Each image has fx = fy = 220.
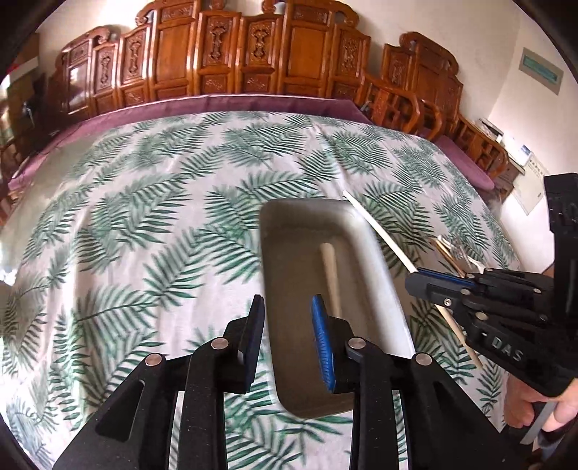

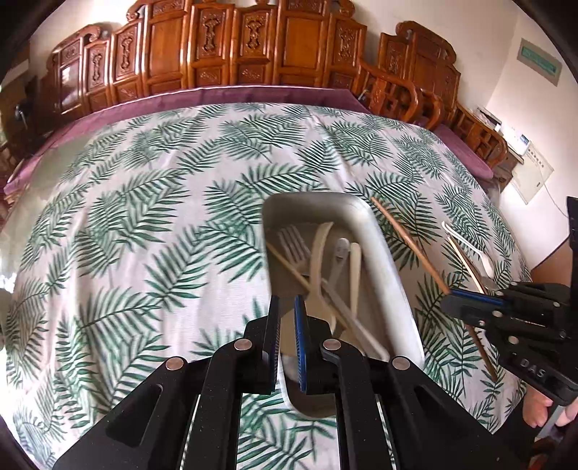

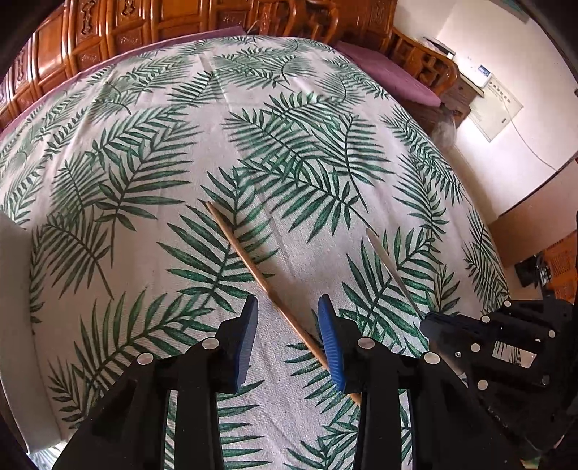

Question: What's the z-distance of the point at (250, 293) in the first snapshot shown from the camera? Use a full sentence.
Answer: The distance from the camera to the point at (250, 293) in the first snapshot shown is 8.9 in.

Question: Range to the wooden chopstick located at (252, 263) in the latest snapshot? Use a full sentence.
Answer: From where the picture was taken, the wooden chopstick located at (252, 263) in the latest snapshot is about 5.5 in away.

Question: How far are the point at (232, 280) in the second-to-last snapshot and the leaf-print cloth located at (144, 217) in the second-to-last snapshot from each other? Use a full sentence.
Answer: The estimated distance from the leaf-print cloth located at (144, 217) in the second-to-last snapshot to the point at (232, 280) in the second-to-last snapshot is 6.2 in.

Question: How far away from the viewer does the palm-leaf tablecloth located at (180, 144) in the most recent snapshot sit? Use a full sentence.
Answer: The photo places the palm-leaf tablecloth located at (180, 144) in the most recent snapshot at a depth of 6.7 in.

